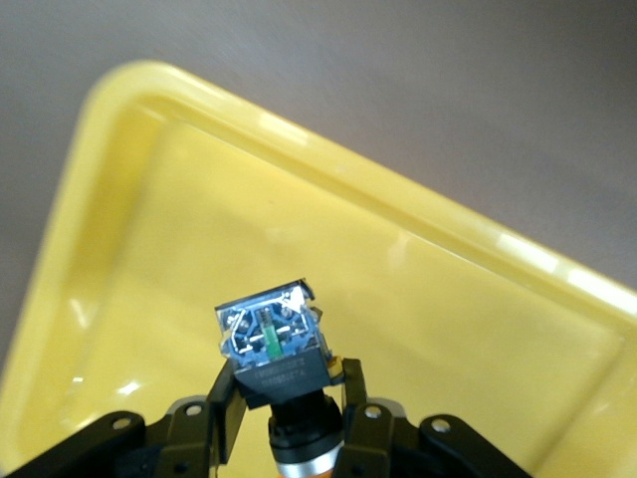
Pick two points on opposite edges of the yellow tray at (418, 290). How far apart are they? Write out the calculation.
Actual size ≈ 28.2 cm
Opposite edges: (38, 266), (593, 273)
Apparent size = √((593 - 38)² + (273 - 266)²) = 555 px
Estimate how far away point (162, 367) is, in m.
0.24
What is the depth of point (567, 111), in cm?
19.7
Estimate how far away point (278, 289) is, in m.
0.15
